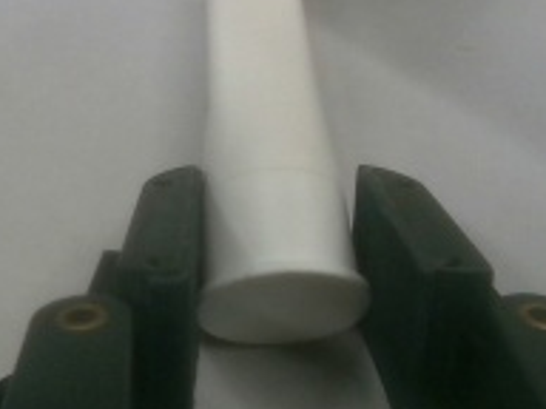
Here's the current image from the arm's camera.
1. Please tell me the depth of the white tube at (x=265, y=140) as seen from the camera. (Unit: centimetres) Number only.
8.4
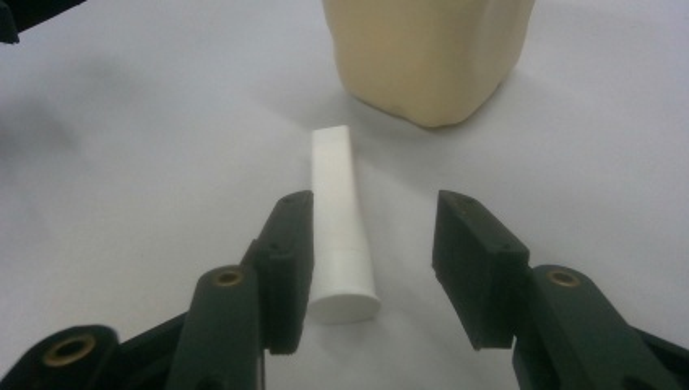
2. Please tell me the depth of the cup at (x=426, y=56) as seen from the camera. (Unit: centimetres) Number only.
14.8
